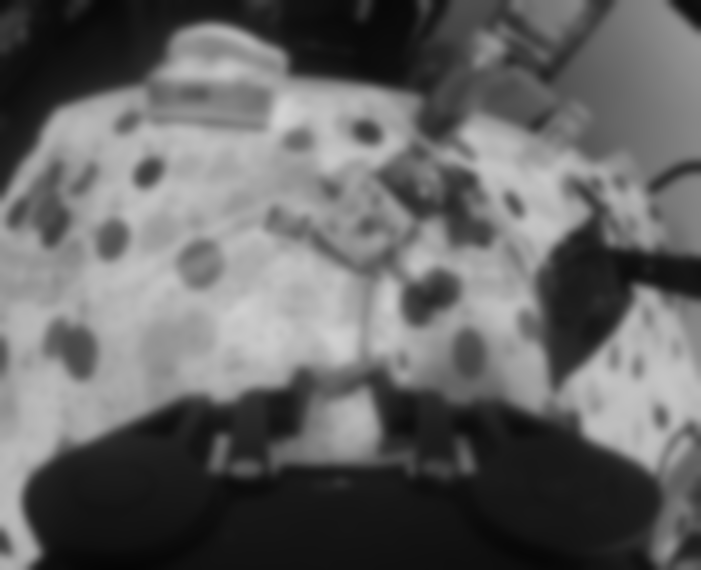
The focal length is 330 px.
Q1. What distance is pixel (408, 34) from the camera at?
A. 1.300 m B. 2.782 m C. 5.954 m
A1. A

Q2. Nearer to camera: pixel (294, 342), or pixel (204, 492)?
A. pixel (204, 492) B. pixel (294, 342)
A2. A

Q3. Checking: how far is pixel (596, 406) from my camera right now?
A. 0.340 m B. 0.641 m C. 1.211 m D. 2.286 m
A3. A

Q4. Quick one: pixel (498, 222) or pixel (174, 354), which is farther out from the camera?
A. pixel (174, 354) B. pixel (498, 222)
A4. B

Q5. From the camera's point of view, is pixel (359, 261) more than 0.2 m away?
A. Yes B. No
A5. A

